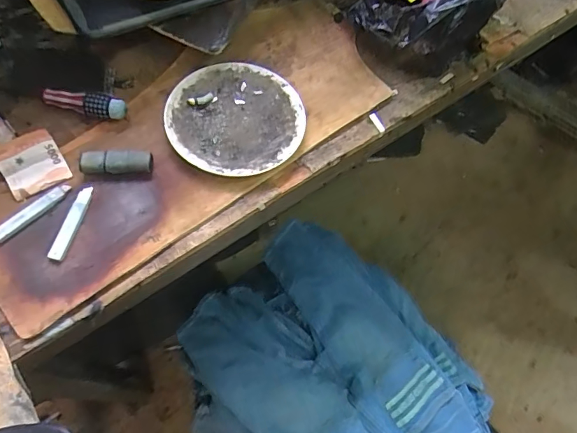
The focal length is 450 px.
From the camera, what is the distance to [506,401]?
1.25 metres

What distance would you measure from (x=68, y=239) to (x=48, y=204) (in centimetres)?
5.0

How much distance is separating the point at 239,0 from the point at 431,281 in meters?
1.02

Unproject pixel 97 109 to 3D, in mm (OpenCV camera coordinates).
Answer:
(-234, -131, 549)

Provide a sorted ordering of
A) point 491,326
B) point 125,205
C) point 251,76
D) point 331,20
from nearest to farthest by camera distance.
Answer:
point 125,205, point 251,76, point 331,20, point 491,326

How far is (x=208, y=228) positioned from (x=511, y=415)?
114.5 centimetres

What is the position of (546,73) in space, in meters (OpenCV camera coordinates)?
(1.020, -0.566, 1.769)

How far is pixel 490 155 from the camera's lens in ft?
5.13

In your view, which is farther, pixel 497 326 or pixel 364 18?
pixel 497 326

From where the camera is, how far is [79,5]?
51.8 cm

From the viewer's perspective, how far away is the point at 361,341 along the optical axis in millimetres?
865

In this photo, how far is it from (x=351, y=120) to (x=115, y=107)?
0.992 feet

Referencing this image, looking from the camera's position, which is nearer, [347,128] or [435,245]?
[347,128]

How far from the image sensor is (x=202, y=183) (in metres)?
0.54

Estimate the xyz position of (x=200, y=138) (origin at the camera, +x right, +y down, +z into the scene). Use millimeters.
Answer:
(-109, -97, 556)

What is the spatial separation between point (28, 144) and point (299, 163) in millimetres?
318

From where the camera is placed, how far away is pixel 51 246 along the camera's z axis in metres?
0.48

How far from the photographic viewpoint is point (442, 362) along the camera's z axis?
0.91 metres

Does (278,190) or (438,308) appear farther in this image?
(438,308)

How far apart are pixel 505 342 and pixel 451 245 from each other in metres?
0.32

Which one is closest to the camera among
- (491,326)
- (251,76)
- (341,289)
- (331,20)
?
(251,76)

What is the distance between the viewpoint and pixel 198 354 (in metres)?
0.84

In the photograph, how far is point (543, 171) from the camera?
156.9cm
